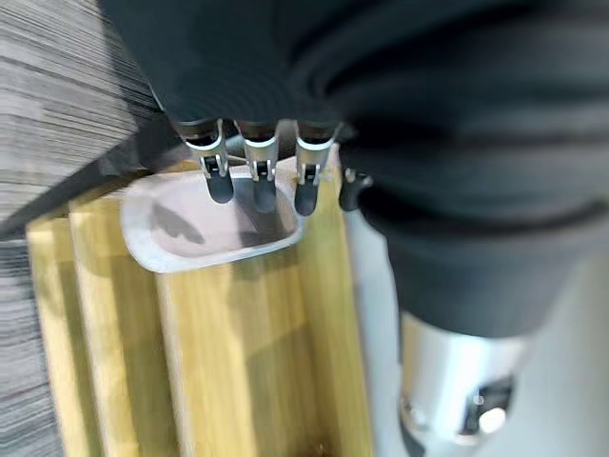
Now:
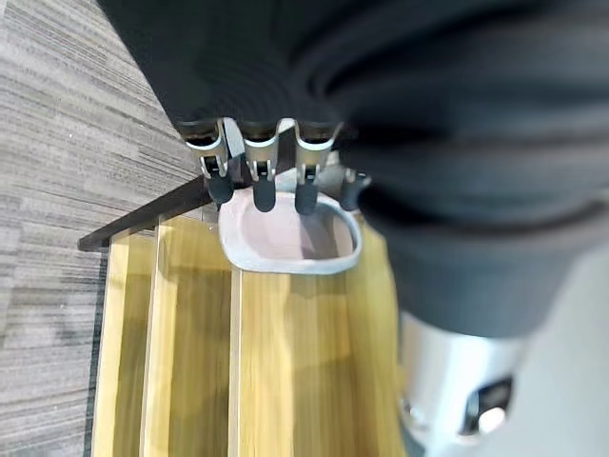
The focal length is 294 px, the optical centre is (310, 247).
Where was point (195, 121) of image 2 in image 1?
on the gripper
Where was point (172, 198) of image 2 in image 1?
[70, 188]
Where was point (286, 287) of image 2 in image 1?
[228, 276]
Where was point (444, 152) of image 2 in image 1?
on the gripper
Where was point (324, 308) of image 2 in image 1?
[276, 286]
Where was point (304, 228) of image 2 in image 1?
[241, 209]
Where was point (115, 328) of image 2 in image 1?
[56, 322]
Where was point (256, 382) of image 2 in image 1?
[204, 382]
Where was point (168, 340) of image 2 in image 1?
[111, 336]
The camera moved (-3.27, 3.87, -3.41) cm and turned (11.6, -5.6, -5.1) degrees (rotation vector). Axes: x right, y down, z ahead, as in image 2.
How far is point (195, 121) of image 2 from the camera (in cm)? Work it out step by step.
Match in image 1: it moves with the camera, so can't triangulate
Estimated depth ≈ 8.2 cm
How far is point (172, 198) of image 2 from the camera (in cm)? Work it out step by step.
Match in image 1: (70, 188)
Lens distortion: small
Corrected for the turn = (70, 188) rotated by (-11.6, 5.6, 5.1) degrees = (123, 232)
Shift in x = 123 − 172 = -49 px
Pixels from centre = 123 − 310 = -187 px
Depth = (focal length × move right − pixels from centre × move ahead) ÷ shift = (294 × (-3.27) − (-187) × (-3.41)) ÷ (-49) = (-961.38 − 637.67) ÷ (-49) = -1599.05 ÷ (-49) = 32.6 cm
